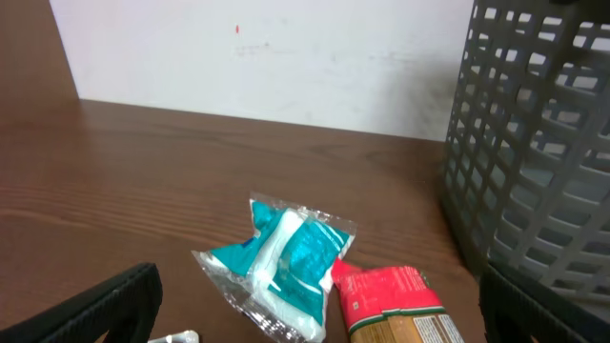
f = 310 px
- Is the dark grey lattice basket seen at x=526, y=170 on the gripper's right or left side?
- right
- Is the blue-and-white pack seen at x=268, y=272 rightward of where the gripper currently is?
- no
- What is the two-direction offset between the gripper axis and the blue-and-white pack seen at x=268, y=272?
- 2.8 cm left and 9.5 cm down
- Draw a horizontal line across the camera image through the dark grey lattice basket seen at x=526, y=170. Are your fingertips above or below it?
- below
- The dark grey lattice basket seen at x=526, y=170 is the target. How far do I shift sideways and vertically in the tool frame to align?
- 16.6 cm right and 2.9 cm down
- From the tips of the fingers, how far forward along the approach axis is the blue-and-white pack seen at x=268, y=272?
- around 10.2 cm
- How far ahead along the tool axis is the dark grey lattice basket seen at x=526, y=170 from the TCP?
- around 13.9 cm
